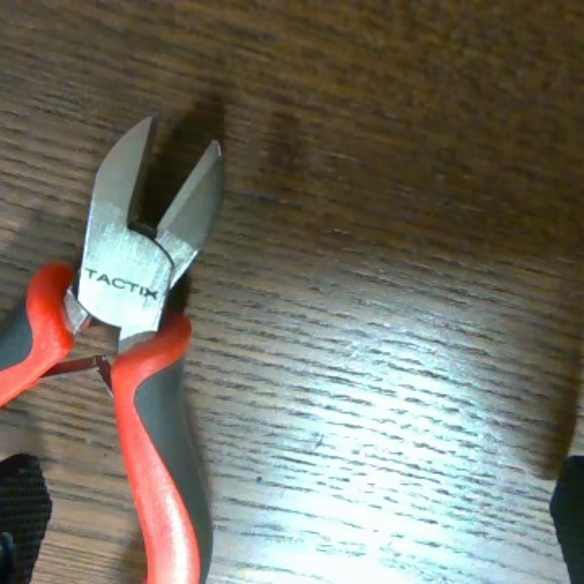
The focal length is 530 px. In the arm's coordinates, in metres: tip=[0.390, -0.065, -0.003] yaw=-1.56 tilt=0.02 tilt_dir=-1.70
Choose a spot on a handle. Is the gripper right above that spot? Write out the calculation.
Handle: pixel (159, 451)
Spot straight below the gripper: (295, 458)
Error right in the image ≈ -0.022 m
Error up in the image ≈ 0.011 m
Image right, in the arm's axes = (cos(yaw), sin(yaw)) = (cos(-1.56), sin(-1.56)) = (0.011, -1.000)
Image up, in the arm's axes = (-sin(yaw), cos(yaw)) = (1.000, 0.011)
Move = error right × image right + error up × image up = -0.022 × (0.011, -1.000) + 0.011 × (1.000, 0.011) = (0.011, 0.022) m
Goal = tip + move = (0.390, -0.065) + (0.011, 0.022) = (0.401, -0.043) m
Distance to move = √(0.011² + 0.022²) = 0.025 m
Lined up (within 0.02 m)? 0.025 ≥ 0.02, so no
